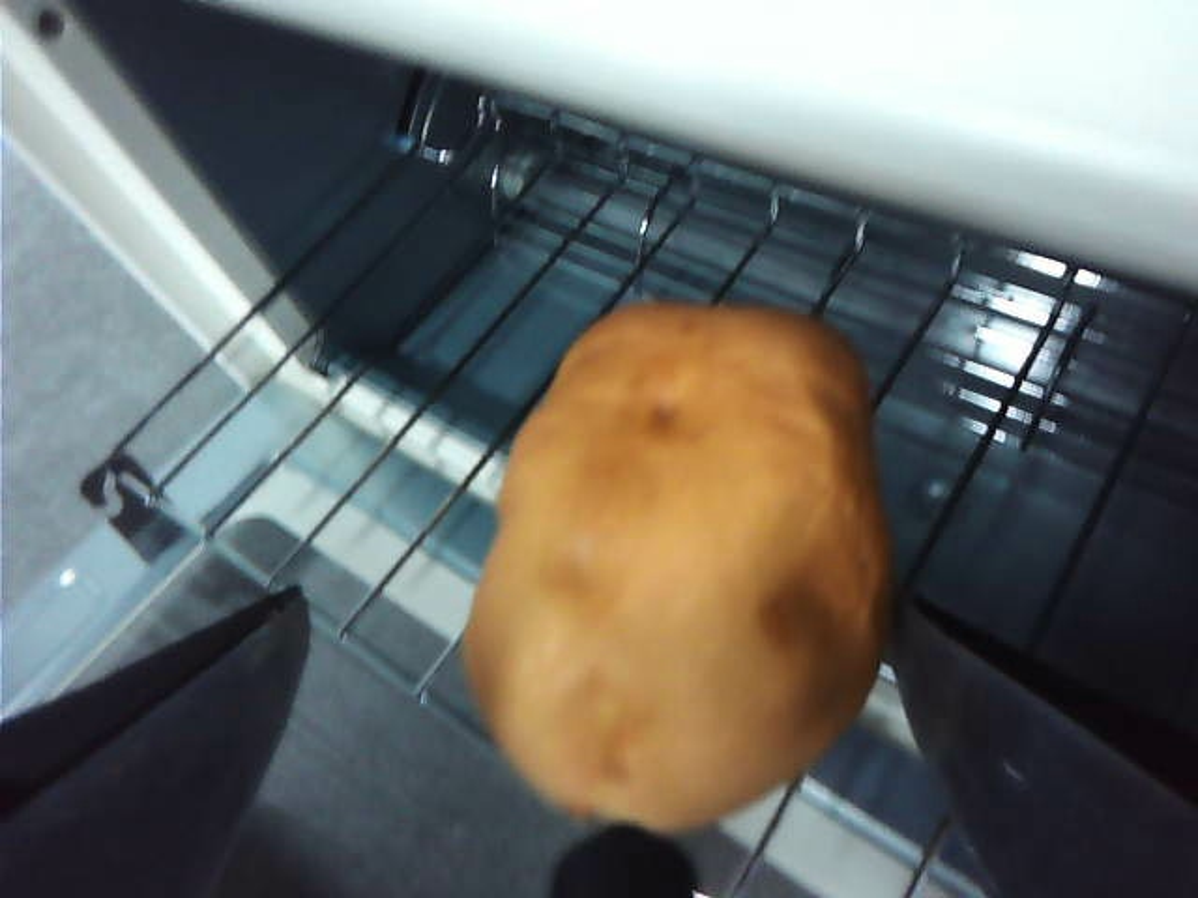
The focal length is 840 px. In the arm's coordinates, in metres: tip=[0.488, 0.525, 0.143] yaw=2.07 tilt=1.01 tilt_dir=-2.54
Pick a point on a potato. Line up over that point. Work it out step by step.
Potato: pixel (684, 564)
Spot straight below the gripper: (613, 609)
Error right in the picture ~ 0.013 m
Error up in the picture ~ -0.005 m (as if seen from straight overhead; perspective puts the point's pixel above the landing spot)
Picture right, in the arm's axes = (cos(yaw), sin(yaw)) = (cos(2.07), sin(2.07)) = (-0.479, 0.878)
Picture up, in the arm's axes = (-sin(yaw), cos(yaw)) = (-0.878, -0.479)
Move = error right * picture right + error up * picture up = 0.013 * (-0.479, 0.878) + (-0.005) * (-0.878, -0.479) = (-0.002, 0.014) m
Goal = tip + move = (0.488, 0.525) + (-0.002, 0.014) = (0.486, 0.539) m
Distance to move = sqrt((-0.002)**2 + 0.014**2) = 0.014 m
Already lined up (within 0.02 m)? 0.014 < 0.02, so yes
